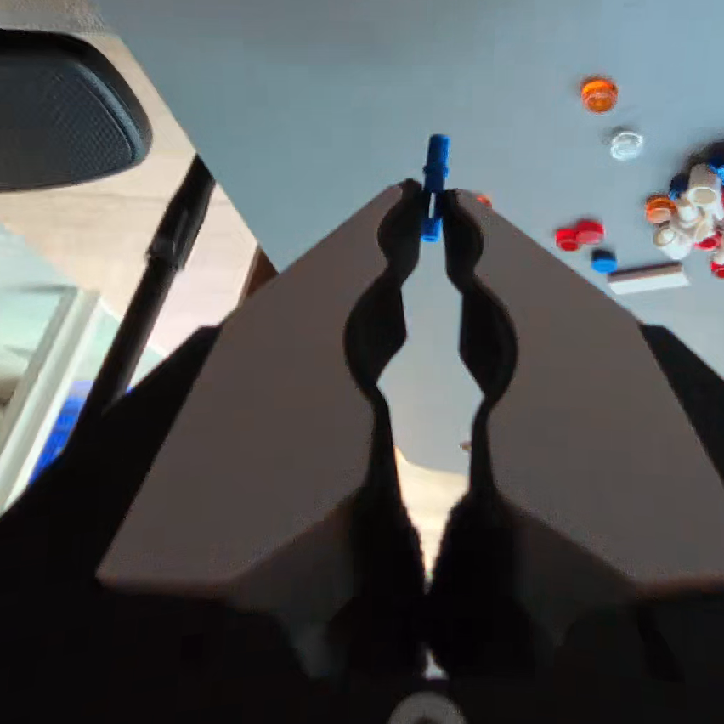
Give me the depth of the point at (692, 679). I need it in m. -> 0.06
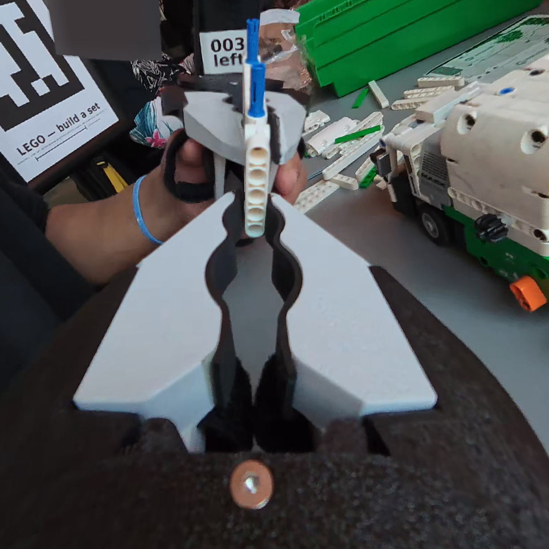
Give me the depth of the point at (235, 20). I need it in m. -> 0.22
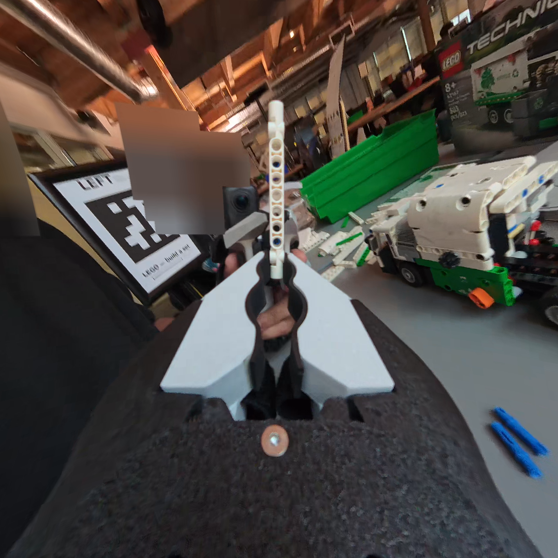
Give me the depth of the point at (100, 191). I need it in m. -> 0.50
